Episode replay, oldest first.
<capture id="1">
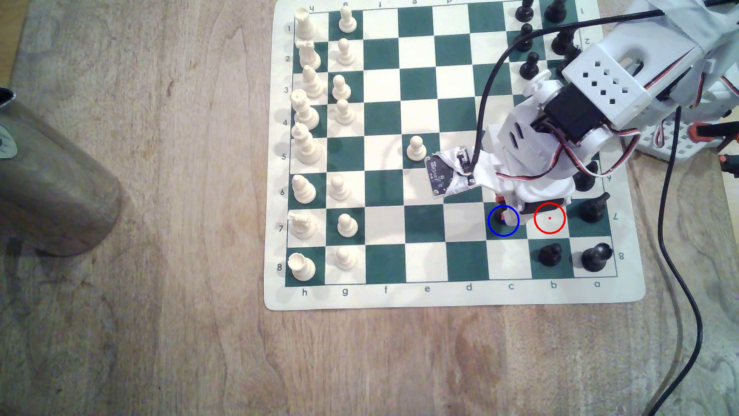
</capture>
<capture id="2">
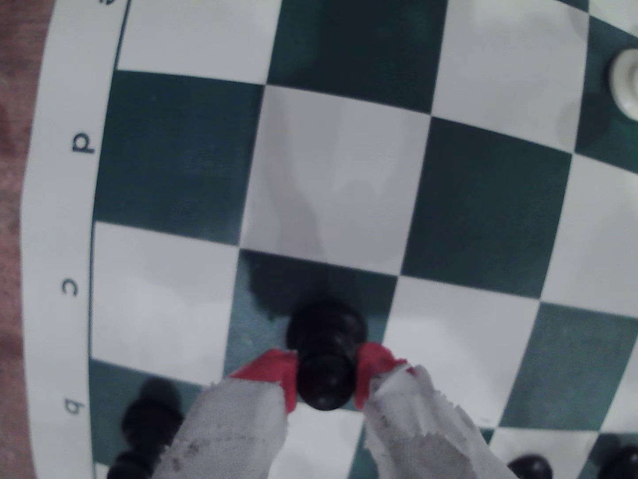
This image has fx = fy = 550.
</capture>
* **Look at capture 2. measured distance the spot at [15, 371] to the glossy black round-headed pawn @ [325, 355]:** 9.5 centimetres
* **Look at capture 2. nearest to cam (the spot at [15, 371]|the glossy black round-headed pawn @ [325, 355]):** the glossy black round-headed pawn @ [325, 355]
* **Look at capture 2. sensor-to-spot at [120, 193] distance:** 12.2 centimetres
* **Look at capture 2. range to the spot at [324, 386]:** 10.8 centimetres
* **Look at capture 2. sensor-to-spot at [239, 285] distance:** 12.6 centimetres
